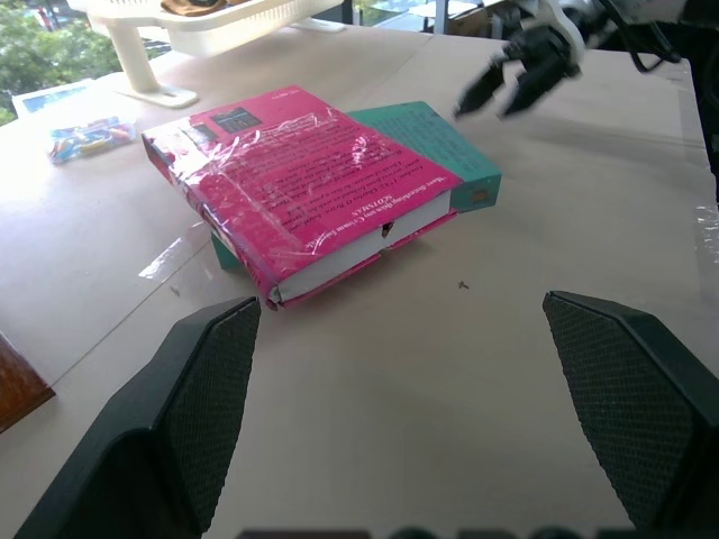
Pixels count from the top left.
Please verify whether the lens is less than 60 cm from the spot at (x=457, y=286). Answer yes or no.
yes
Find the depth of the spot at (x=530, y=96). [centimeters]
around 37.9 cm
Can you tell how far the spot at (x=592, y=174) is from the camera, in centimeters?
around 40.5 cm
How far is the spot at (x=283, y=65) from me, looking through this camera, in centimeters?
around 61.5 cm
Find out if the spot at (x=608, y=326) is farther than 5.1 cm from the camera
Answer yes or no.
yes
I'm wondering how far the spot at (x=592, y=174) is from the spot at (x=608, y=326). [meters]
around 0.380 m
